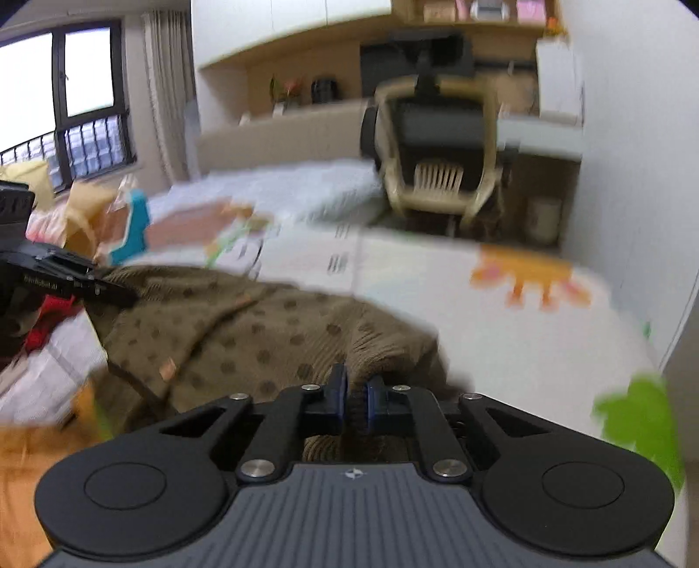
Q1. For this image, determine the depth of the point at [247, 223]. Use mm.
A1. Around 820 millimeters

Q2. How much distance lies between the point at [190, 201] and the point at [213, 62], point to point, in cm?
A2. Around 131.6 centimeters

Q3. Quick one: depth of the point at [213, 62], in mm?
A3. Around 1695 millimeters

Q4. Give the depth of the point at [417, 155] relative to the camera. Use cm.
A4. Around 121.0 centimeters

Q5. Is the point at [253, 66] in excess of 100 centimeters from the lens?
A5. Yes

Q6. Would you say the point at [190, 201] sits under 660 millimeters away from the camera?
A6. No

